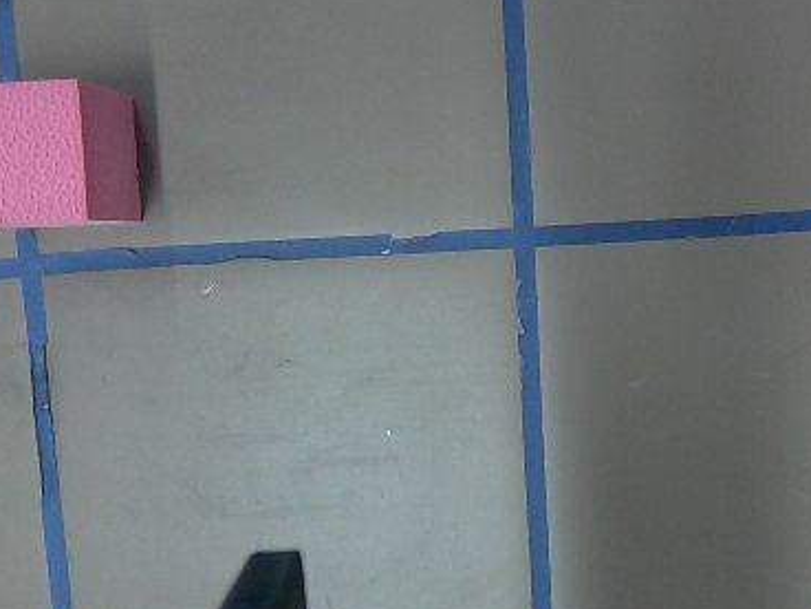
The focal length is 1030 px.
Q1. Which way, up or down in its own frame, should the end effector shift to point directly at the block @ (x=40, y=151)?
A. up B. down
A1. A

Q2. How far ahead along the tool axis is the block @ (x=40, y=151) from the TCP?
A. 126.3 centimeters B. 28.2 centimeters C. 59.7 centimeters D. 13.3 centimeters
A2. B

